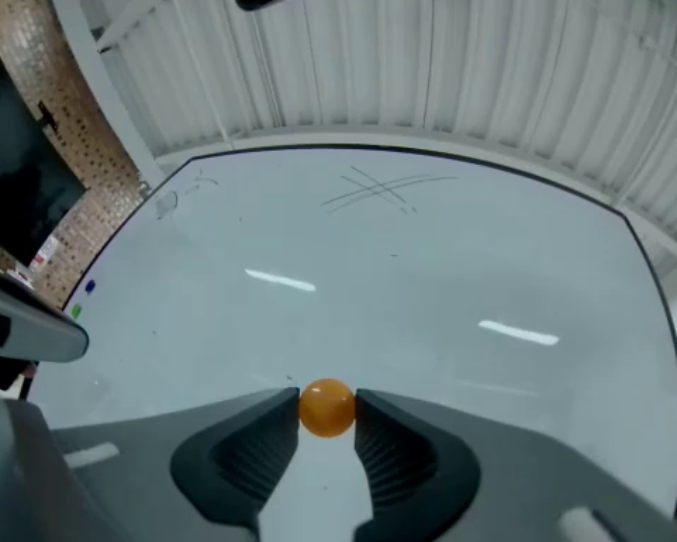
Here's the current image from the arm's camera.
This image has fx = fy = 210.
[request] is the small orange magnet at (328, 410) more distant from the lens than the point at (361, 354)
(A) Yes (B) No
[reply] B
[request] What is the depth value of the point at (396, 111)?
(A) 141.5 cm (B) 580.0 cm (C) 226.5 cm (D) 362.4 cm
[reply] A
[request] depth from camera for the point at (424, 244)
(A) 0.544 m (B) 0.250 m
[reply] B
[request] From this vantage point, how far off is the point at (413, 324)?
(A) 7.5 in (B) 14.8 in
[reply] A
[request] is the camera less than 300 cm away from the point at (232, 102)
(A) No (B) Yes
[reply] B
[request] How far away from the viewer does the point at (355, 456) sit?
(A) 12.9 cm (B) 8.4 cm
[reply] A
